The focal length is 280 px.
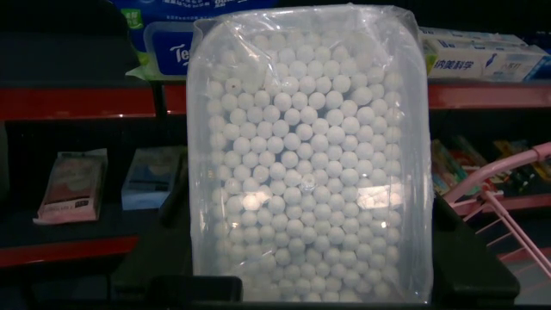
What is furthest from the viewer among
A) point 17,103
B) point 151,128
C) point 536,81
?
point 151,128

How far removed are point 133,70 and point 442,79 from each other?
49.4 cm

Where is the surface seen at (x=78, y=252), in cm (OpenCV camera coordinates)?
(-45.3, 22.9, 68.0)

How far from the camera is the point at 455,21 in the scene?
53.2 cm

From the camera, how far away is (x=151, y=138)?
823mm

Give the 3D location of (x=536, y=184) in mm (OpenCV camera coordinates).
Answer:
(818, 88, 874)

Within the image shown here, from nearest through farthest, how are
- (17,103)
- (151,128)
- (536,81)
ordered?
(17,103) → (536,81) → (151,128)

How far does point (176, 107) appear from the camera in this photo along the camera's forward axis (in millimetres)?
400

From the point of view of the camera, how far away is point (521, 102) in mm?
512

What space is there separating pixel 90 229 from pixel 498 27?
961 millimetres

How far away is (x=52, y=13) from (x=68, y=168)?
418 mm

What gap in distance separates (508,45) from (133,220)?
0.843 meters

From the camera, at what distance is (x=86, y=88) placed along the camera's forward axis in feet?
1.242

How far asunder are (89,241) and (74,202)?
0.320 ft

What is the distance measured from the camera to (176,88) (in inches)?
15.42

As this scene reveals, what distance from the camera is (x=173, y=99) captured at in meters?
0.397

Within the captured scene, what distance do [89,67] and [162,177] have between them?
379 mm

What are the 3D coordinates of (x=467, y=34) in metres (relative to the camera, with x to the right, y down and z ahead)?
(0.353, -0.218, 0.507)

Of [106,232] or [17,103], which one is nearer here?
[17,103]

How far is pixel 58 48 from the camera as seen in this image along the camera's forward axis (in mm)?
430

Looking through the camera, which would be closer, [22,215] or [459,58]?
[459,58]

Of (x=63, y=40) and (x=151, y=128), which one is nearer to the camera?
(x=63, y=40)

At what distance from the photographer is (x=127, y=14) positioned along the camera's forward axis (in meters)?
0.325
